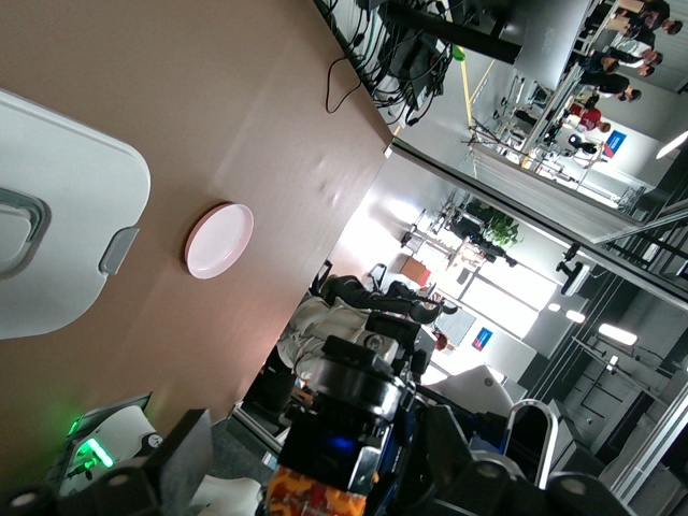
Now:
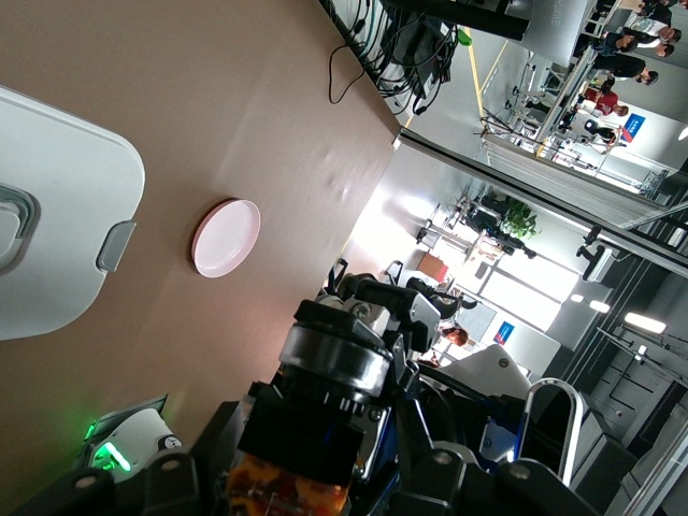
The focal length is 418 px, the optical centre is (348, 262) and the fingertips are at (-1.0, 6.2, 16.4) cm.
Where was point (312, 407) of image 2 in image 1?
[339, 429]
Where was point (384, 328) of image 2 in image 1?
[393, 357]
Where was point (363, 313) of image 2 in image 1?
[375, 344]
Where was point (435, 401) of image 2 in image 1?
[428, 416]
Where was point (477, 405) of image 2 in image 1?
[464, 421]
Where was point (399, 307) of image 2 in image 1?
[405, 338]
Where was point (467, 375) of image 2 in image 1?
[455, 393]
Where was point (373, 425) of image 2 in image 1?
[379, 440]
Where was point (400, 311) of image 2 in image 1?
[406, 341]
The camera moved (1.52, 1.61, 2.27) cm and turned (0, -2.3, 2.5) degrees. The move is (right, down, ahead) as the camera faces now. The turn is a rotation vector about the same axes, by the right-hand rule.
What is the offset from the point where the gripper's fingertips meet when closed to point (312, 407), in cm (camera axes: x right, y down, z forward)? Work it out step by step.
Match in image 1: (339, 429)
Lens distortion: small
Corrected for the turn = (339, 429) rotated by (0, 2.3, -2.5) degrees = (363, 429)
Shift in x = 363 - 312 = 51 px
Pixels from centre = 363 - 348 = 15 px
Depth = (focal length * move right - pixels from centre * move ahead) / shift = (418 * 1.52 - 15 * 2.27) / 51 = (635.36 - 34.05) / 51 = 601.31 / 51 = 11.8 cm
Right of the camera = (x - centre x) * depth / focal length = (312 - 348) * 11.8 / 418 = -1.0 cm
Down from the camera = (y - centre y) * depth / focal length = (407 - 262) * 11.8 / 418 = 4.1 cm
Offset = (right, down, depth) - fingertips = (-1.0, 4.1, 11.8) - (-1.0, 6.2, 16.4) = (0.0, -2.1, -4.6) cm
Between the fingers? no
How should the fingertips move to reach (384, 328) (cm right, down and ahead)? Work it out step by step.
Match in image 1: (393, 357)
Lens distortion: small
Corrected for the turn = (393, 357) rotated by (0, 2.3, -2.5) degrees = (414, 355)
Shift in x = 414 - 384 = 30 px
Pixels from centre = 414 - 348 = 66 px
Depth = (focal length * move right - pixels from centre * move ahead) / shift = (418 * 1.52 - 66 * 2.27) / 30 = (635.36 - 149.82) / 30 = 485.54 / 30 = 16.2 cm
Right of the camera = (x - centre x) * depth / focal length = (384 - 348) * 16.2 / 418 = 1.4 cm
Down from the camera = (y - centre y) * depth / focal length = (328 - 262) * 16.2 / 418 = 2.6 cm
Offset = (right, down, depth) - fingertips = (1.4, 2.6, 16.2) - (-1.0, 6.2, 16.4) = (2.4, -3.6, -0.2) cm
Between the fingers? no
